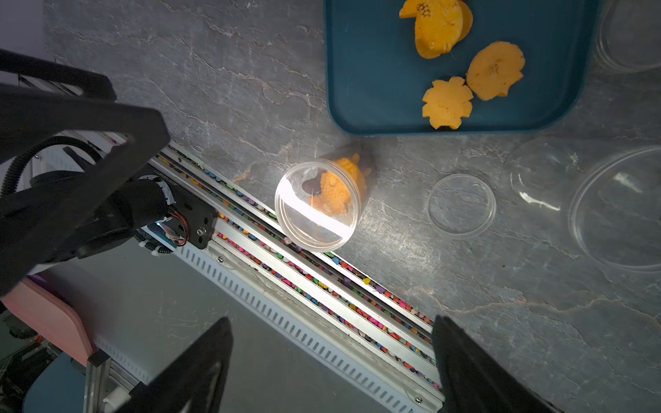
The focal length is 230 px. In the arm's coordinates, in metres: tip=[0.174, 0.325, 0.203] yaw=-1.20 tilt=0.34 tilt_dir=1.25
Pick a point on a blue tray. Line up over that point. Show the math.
Blue tray: pixel (379, 75)
Going straight down, the gripper lands at: (376, 205)
Gap right in the image ~ -0.002 m
Gap up in the image ~ 0.130 m
Image right, in the arm's axes = (cos(yaw), sin(yaw)) = (cos(-1.20), sin(-1.20)) = (0.362, -0.932)
Image up, in the arm's axes = (-sin(yaw), cos(yaw)) = (0.932, 0.362)
Move = gap right * image right + gap up * image up = -0.002 * (0.362, -0.932) + 0.130 * (0.932, 0.362) = (0.120, 0.049) m
New position = tip + move = (0.174, 0.325) + (0.120, 0.049) = (0.294, 0.374) m
Distance to move = sqrt(0.120**2 + 0.049**2) = 0.130 m
Lined up already (within 0.02 m)? 0.130 >= 0.02, so no
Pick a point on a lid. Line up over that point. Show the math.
Lid: pixel (462, 200)
Going straight down, the gripper lands at: (376, 205)
Gap right in the image ~ 0.091 m
Gap up in the image ~ 0.011 m
Image right, in the arm's axes = (cos(yaw), sin(yaw)) = (cos(-1.20), sin(-1.20)) = (0.362, -0.932)
Image up, in the arm's axes = (-sin(yaw), cos(yaw)) = (0.932, 0.362)
Move = gap right * image right + gap up * image up = 0.091 * (0.362, -0.932) + 0.011 * (0.932, 0.362) = (0.043, -0.081) m
New position = tip + move = (0.174, 0.325) + (0.043, -0.081) = (0.217, 0.244) m
Distance to move = sqrt(0.043**2 + (-0.081)**2) = 0.092 m
Lined up already (within 0.02 m)? 0.092 >= 0.02, so no
